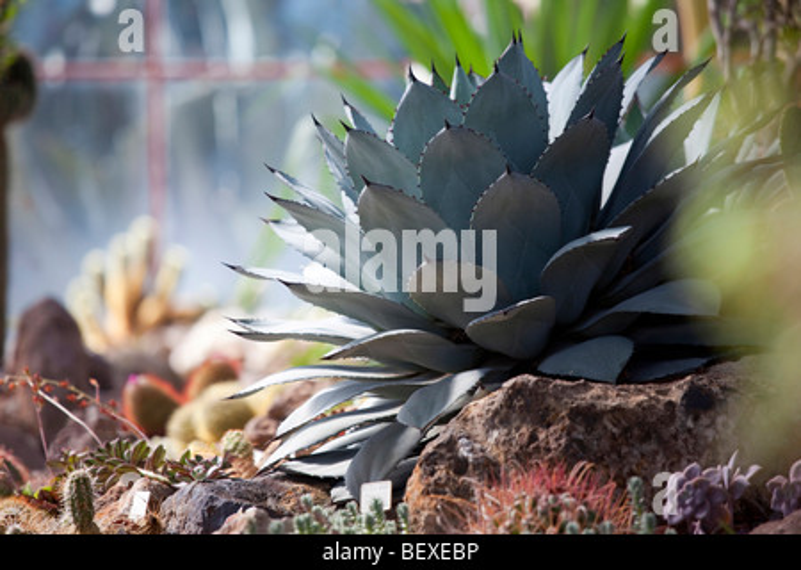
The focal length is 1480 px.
the cluster of small succulents at 139,464 distance from lens: 5.4 feet
distance camera to the agave leaf at 324,374: 4.9 feet
viewer distance to the rock at 577,435: 4.4 feet
range the agave leaf at 324,374 to the rock at 577,435: 1.0 feet
point 426,490 depth: 4.3 feet
camera-to-point 725,414 distance: 4.4 feet
